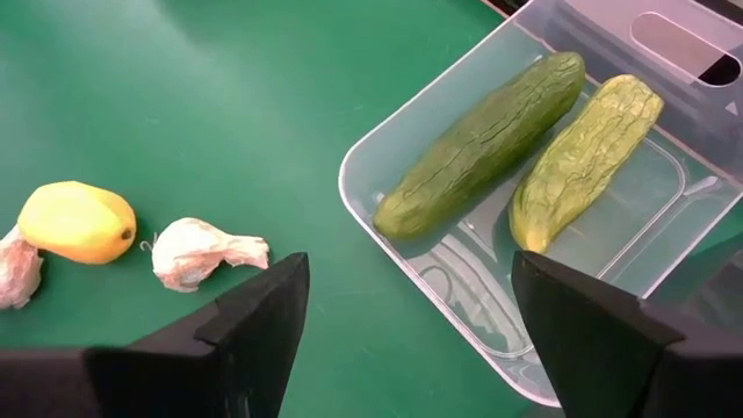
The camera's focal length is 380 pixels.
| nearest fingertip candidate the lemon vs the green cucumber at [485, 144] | the green cucumber |
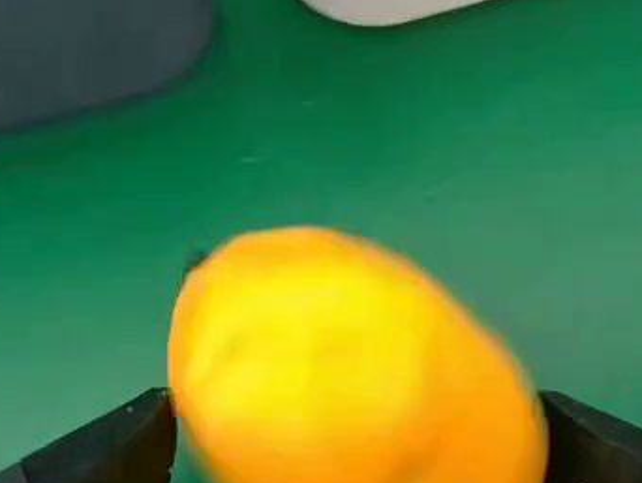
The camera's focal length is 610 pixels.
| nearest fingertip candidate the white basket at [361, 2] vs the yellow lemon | the yellow lemon |
